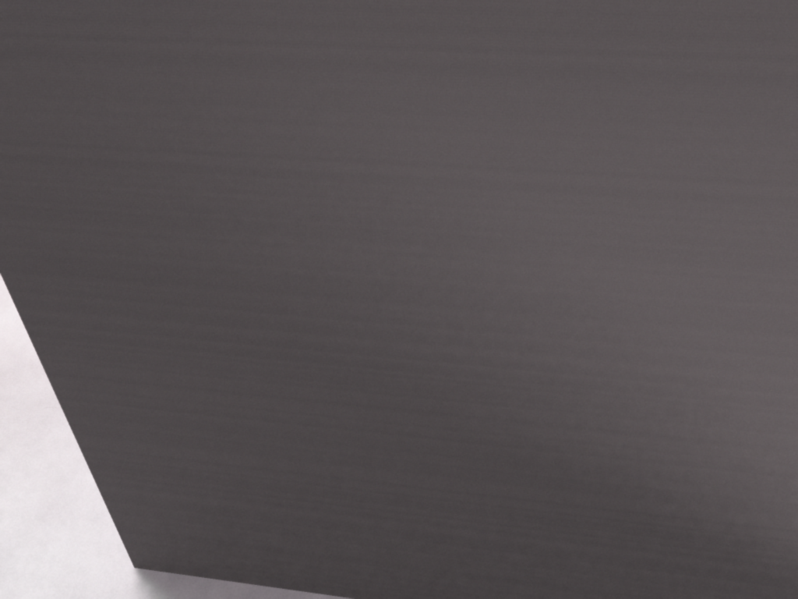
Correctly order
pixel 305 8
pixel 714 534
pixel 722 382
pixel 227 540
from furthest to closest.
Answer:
1. pixel 227 540
2. pixel 714 534
3. pixel 722 382
4. pixel 305 8

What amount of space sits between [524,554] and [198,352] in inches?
4.43

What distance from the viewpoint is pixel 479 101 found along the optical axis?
0.416ft

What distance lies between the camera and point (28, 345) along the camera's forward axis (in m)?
0.348

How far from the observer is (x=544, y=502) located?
19.3 centimetres

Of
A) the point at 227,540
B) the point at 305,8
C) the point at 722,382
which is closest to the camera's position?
the point at 305,8

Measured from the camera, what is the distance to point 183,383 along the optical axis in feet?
0.611

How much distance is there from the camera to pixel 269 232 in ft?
0.498

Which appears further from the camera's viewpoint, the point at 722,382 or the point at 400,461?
the point at 400,461

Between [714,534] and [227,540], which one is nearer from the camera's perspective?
[714,534]

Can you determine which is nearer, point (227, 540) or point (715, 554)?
point (715, 554)

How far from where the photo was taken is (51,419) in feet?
1.015

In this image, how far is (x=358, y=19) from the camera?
0.121m

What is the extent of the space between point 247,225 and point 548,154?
65 mm

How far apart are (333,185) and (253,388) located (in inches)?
2.61

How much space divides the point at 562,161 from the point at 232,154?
0.212ft

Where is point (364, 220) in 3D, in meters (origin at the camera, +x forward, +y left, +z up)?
(0.146, 0.007, 0.016)

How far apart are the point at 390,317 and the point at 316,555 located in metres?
0.106

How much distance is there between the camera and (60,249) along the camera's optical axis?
0.539 feet

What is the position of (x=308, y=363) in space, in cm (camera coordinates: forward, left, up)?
(17.5, 2.2, -1.6)

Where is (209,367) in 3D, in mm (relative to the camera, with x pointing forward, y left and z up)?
(181, 49, -18)

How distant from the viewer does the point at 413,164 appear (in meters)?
0.137

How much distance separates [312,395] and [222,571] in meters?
0.101
